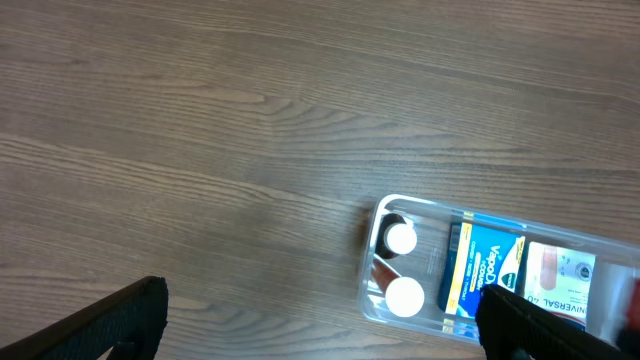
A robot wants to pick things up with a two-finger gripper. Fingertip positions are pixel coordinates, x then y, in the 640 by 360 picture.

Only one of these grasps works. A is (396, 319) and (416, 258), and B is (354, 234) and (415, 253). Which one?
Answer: B

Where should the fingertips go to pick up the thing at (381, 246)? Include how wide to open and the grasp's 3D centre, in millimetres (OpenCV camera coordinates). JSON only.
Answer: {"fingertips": [[354, 220], [421, 245]], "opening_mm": 75, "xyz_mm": [70, 55, 345]}

